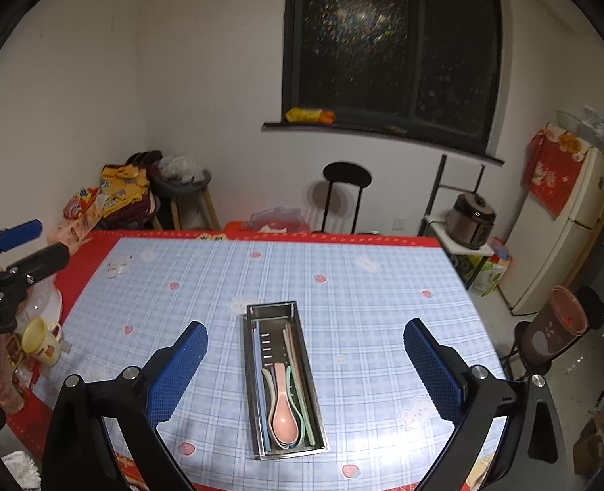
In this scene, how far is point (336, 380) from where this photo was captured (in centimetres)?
37.5

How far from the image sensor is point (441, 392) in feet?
0.21

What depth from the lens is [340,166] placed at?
1150 millimetres

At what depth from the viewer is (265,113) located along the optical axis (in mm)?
1140

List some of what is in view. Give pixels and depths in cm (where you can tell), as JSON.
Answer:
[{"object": "brown bin", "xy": [555, 325]}, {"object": "blue checked tablecloth", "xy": [365, 305], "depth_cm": 51.3}, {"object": "rice cooker", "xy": [474, 220], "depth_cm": 108.2}, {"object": "yellow mug", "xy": [42, 340]}, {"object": "black stool", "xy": [347, 178], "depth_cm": 116.9}, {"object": "long steel utensil tray", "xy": [252, 368], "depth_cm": 35.3}]

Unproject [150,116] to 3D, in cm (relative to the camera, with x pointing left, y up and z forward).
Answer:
(88.7, 75.7, 107.7)

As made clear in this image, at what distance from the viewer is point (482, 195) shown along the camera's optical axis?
1377 mm

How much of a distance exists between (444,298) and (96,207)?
1237mm

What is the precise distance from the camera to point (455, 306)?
499 mm

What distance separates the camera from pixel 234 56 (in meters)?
0.94

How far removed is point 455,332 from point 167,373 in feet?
1.84

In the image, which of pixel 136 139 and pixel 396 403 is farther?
pixel 136 139

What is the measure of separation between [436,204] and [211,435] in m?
1.67

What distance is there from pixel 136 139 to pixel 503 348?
2639mm

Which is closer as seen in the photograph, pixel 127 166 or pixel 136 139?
pixel 127 166

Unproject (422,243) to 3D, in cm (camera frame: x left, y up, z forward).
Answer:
(-37.9, 0.9, 70.6)

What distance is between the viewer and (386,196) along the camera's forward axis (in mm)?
1426

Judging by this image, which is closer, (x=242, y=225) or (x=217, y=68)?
(x=217, y=68)
